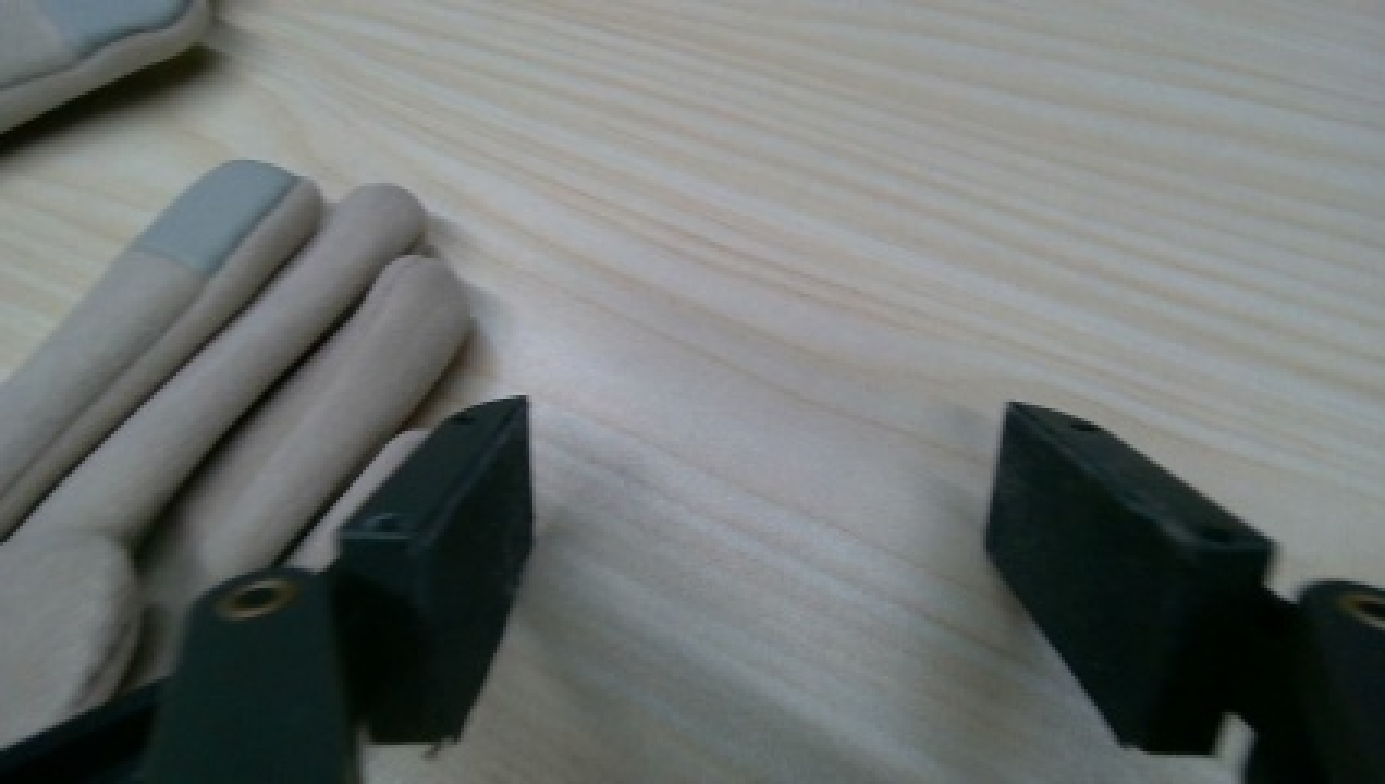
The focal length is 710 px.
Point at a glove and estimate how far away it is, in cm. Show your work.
Position in the image: (253, 351)
Endpoints: (53, 333), (292, 547)
Size in pixels = sqrt((292 - 53)**2 + (547 - 333)**2) = 321 px
True size ~ 4.9 cm
Distance from the camera = focal length * true size / size in pixels = 710 * 4.9 / 321 = 10.8 cm
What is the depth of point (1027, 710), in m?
0.10
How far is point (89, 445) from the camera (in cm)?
10.4
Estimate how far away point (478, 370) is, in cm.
12.3
